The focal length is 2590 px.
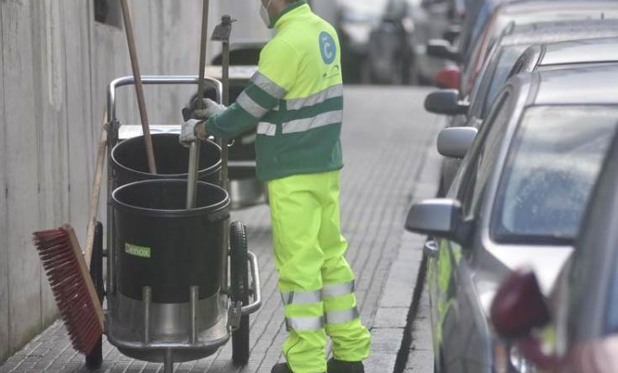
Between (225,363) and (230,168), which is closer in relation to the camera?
(225,363)

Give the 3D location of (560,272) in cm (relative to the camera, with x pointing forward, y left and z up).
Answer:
(673, -65, -22)

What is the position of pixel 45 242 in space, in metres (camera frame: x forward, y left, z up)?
(10.54, 1.08, -0.23)

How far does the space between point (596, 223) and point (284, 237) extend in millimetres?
4666

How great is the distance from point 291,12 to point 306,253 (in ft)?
3.32

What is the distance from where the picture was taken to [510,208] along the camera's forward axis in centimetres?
847

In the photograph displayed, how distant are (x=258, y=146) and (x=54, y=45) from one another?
2751 mm

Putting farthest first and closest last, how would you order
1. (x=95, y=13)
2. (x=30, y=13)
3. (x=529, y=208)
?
(x=95, y=13) → (x=30, y=13) → (x=529, y=208)

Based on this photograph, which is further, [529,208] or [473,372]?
[529,208]

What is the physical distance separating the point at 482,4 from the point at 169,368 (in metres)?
13.6

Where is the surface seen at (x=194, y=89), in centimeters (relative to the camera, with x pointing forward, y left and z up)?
(2093, 93, 79)

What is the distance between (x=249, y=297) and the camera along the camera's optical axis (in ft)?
37.7

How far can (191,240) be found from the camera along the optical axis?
1044 cm

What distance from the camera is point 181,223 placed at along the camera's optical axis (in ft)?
34.0

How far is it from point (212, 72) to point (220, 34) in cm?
635

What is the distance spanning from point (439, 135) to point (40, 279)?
2204 millimetres

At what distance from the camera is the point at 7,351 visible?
11.8 m

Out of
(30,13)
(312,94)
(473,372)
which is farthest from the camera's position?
(30,13)

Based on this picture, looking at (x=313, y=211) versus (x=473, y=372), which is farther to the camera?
(x=313, y=211)

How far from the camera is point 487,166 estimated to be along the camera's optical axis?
897 cm

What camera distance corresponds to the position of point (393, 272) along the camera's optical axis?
51.2 feet

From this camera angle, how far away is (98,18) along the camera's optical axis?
16334mm

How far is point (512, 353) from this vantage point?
7038 mm
